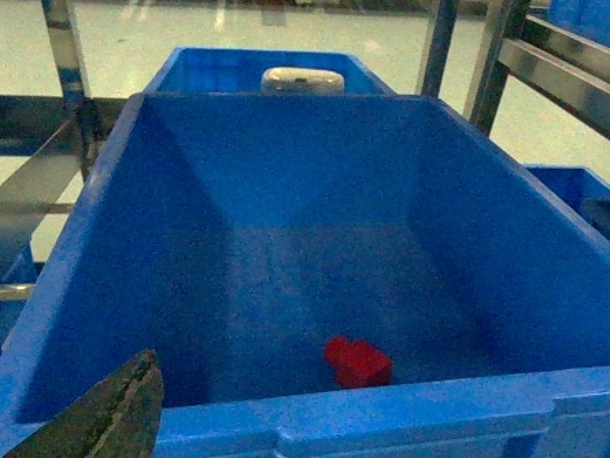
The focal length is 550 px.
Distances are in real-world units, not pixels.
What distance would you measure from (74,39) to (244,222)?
507 mm

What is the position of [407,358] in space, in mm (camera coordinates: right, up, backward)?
(96, -121, -501)

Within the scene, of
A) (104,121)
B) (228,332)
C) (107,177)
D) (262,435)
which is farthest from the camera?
(104,121)

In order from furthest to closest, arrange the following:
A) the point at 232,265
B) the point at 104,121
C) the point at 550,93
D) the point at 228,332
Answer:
the point at 104,121, the point at 550,93, the point at 232,265, the point at 228,332

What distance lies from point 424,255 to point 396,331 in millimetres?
147

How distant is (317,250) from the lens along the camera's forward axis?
662 millimetres

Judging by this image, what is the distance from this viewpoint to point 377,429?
211 mm

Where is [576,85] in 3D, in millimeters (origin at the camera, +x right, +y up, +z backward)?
(387, 205, -761)

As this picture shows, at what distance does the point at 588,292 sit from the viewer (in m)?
0.355

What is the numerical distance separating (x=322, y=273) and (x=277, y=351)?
0.134m

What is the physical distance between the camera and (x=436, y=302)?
577 millimetres

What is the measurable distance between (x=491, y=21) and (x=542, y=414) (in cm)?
90.3

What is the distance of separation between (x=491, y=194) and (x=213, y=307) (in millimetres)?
295

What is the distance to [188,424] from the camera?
0.211 meters

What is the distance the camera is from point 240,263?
2.069ft

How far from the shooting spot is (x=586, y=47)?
0.795 metres

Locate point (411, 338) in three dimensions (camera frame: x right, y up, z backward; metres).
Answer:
(0.104, -0.107, -0.526)

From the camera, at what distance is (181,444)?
20.5 centimetres

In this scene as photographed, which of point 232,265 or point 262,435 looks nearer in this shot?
point 262,435

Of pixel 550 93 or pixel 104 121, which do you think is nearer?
pixel 550 93

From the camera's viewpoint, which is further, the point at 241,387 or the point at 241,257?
the point at 241,257

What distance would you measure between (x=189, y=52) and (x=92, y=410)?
0.997m

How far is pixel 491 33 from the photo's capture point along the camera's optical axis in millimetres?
968
